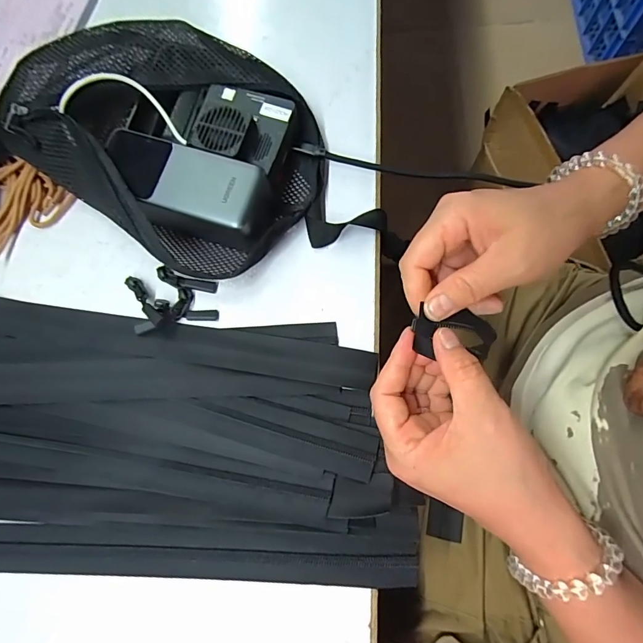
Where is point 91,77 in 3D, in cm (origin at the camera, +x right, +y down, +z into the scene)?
(-18.7, -19.9, 33.0)

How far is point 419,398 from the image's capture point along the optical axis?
27.3 centimetres

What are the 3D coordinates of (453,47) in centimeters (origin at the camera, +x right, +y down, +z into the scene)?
(49.2, -102.0, 151.6)

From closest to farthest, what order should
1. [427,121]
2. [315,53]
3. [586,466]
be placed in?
[586,466]
[315,53]
[427,121]

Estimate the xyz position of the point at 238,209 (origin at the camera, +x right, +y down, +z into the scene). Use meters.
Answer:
(-0.060, -0.081, 0.294)

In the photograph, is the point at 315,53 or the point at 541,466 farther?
the point at 315,53

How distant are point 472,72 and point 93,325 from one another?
1.809m

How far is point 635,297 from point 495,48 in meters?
1.626

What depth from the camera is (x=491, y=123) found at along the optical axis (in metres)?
0.874

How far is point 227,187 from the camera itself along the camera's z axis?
296mm

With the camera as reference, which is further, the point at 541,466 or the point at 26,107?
the point at 26,107

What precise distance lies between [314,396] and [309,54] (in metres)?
0.331

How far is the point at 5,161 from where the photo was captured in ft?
1.165

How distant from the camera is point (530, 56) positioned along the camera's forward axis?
60.90 inches

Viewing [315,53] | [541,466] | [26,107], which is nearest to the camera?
[541,466]

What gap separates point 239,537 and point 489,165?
3.065ft

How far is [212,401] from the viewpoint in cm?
29.3

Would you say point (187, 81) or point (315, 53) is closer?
point (187, 81)

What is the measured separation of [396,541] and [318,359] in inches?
5.22

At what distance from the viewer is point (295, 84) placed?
38.7 centimetres

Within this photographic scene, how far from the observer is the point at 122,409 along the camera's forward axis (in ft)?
0.959

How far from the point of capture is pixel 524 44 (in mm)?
1494

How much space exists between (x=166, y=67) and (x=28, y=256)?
19.8cm
